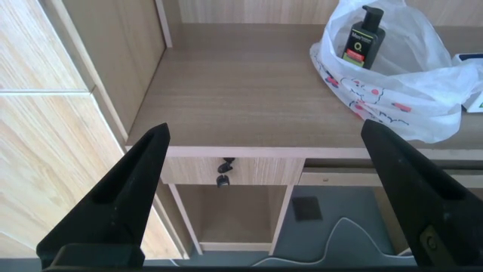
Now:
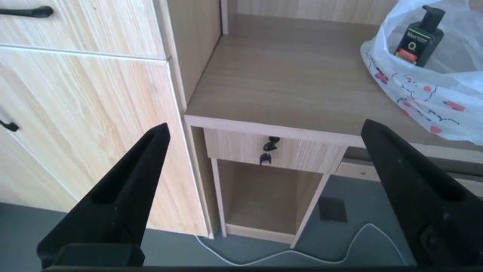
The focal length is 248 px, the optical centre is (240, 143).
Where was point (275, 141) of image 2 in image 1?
[230, 162]
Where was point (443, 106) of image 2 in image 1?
[391, 107]
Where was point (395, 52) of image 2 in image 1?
[343, 53]
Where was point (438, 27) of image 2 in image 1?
[379, 26]
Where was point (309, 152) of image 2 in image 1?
[268, 167]
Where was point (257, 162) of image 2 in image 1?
[216, 184]
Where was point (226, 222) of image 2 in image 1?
[200, 241]
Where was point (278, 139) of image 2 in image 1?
[233, 159]
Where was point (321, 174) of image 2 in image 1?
[285, 186]
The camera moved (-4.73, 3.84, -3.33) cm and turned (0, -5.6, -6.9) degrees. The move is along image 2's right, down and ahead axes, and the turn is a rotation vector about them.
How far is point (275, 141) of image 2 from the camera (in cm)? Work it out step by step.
Same point in image 1: (230, 162)
Lens distortion: small
Corrected for the turn = (230, 162) rotated by (0, 5.6, 6.9) degrees = (252, 162)
Disparity in x = 252 - 275 = -23 px
Pixels from centre = 252 - 240 = 12 px
Depth = (focal length · move right - pixels from centre · move ahead) / disparity = (248 · (-4.73) - 12 · (-3.33)) / (-23) = (-1173.04 - (-39.96)) / (-23) = -1133.08 / (-23) = 49.3 cm
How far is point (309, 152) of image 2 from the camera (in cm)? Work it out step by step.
Same point in image 1: (268, 167)
Lens distortion: small
Corrected for the turn = (268, 167) rotated by (0, 5.6, 6.9) degrees = (290, 172)
Disparity in y = 172 - 152 = 20 px
Pixels from centre = 172 - 143 = 29 px
Depth = (focal length · move down - pixels from centre · move ahead) / disparity = (248 · 3.84 - 29 · (-3.33)) / 20 = (952.32 - (-96.57)) / 20 = 1048.89 / 20 = 52.4 cm
